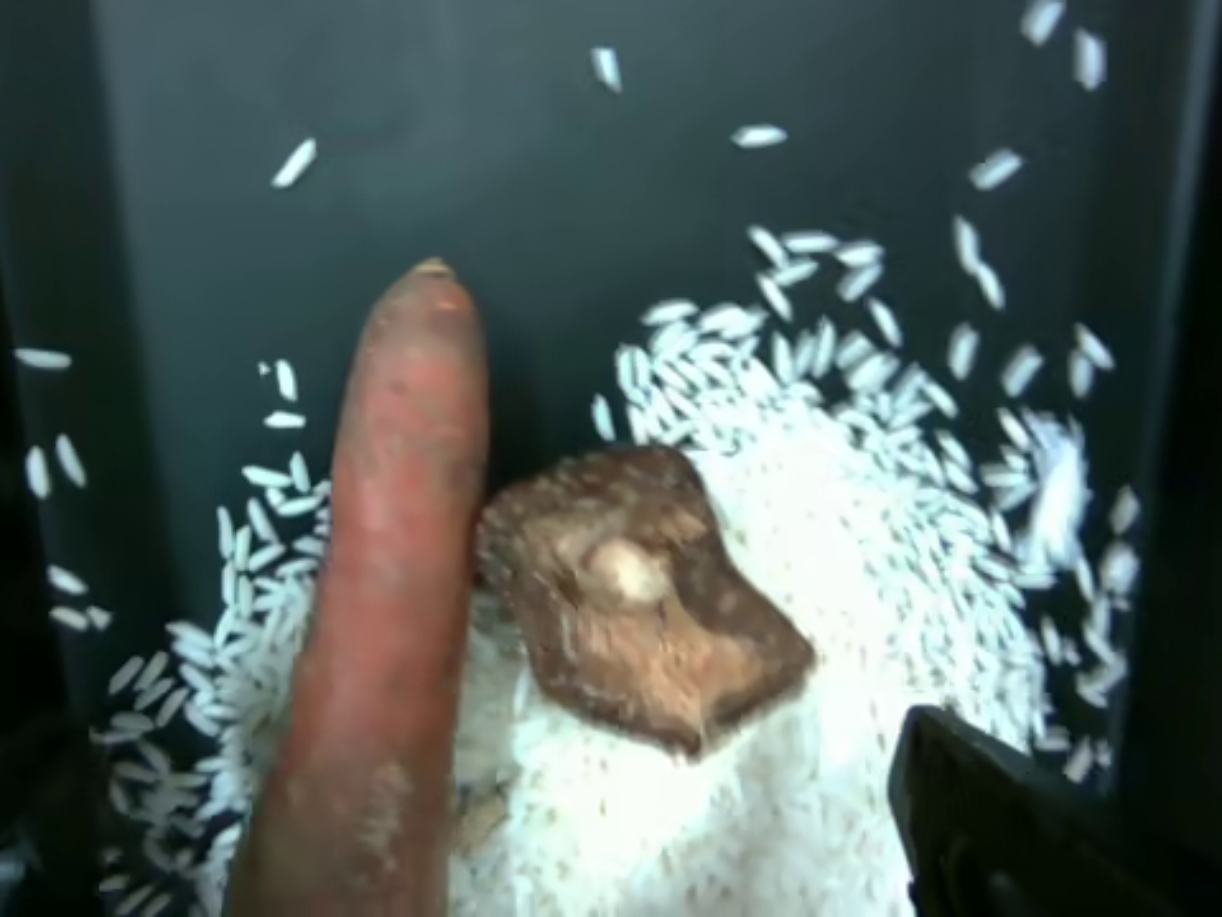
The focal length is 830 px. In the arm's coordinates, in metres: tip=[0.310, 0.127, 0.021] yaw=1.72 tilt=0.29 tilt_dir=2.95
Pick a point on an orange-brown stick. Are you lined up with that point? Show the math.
Orange-brown stick: pixel (339, 854)
Going straight down, the gripper lands at: (474, 662)
Offset right in the picture ≈ -0.017 m
Offset up in the picture ≈ -0.008 m
Picture right, in the arm's axes = (cos(yaw), sin(yaw)) = (cos(1.72), sin(1.72)) = (-0.149, 0.989)
Picture up, in the arm's axes = (-sin(yaw), cos(yaw)) = (-0.989, -0.149)
Move = offset right · picture right + offset up · picture up = -0.017 · (-0.149, 0.989) + (-0.008) · (-0.989, -0.149) = (0.010, -0.016) m
New position = tip + move = (0.310, 0.127) + (0.010, -0.016) = (0.320, 0.111) m
Distance to move = √(0.010² + (-0.016)²) = 0.019 m
Lined up (within 0.02 m)? 0.019 < 0.02, so yes
